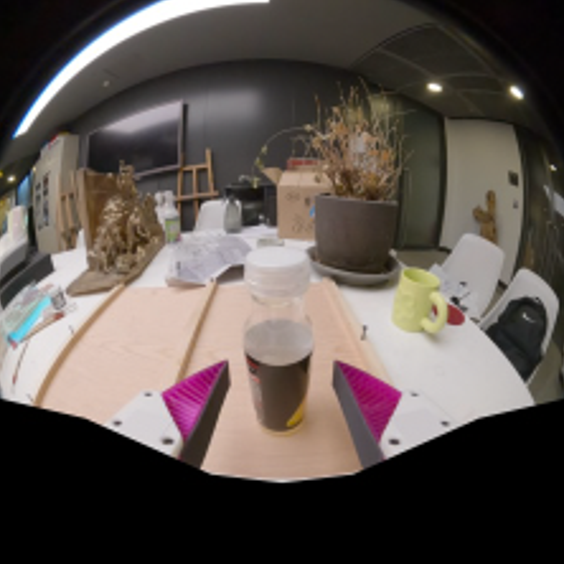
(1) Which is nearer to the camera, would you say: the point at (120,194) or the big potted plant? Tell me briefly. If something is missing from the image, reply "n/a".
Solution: The big potted plant is the nearer one.
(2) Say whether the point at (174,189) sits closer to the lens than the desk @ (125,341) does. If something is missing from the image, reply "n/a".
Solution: Nope
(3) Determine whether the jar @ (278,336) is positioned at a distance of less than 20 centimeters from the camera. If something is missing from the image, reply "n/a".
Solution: Yep
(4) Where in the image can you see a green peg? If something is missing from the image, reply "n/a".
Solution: n/a
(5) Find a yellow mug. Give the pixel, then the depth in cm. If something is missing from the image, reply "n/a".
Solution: (420,301), 32.3 centimeters
